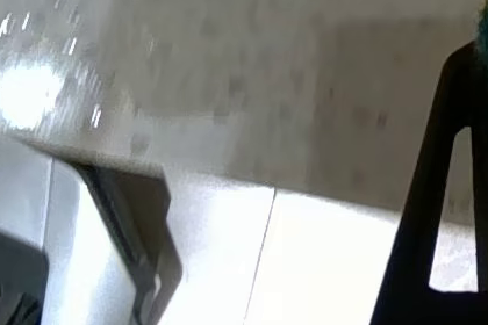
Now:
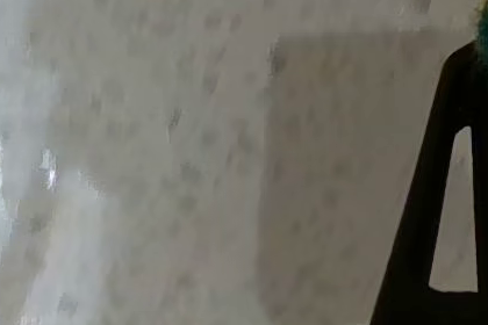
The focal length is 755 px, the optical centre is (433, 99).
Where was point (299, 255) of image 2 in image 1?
[423, 9]
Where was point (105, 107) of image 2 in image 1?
out of view
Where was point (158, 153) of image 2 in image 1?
out of view
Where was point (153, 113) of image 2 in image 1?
out of view
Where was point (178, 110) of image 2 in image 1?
out of view
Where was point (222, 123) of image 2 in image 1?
out of view
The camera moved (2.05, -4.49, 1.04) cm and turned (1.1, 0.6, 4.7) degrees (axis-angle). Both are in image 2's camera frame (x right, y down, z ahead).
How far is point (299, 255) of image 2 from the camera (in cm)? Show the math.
Match in image 1: (423, 9)
Lens distortion: small
Without the rotation = (423, 9) rotated by (-1.1, -0.6, -4.7) degrees = (408, 25)
Shift in y = 25 - 255 = -230 px
Pixels from centre = 25 - 99 = -74 px
Depth = (focal length * move down - pixels from centre * move ahead) / shift = (755 * (-4.49) - (-74) * 1.04) / (-230) = (-3389.95 - (-76.96)) / (-230) = -3312.99 / (-230) = 14.4 cm
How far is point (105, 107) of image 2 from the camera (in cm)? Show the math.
Match in image 1: out of view, so can't triangulate
Depth: about 13.2 cm
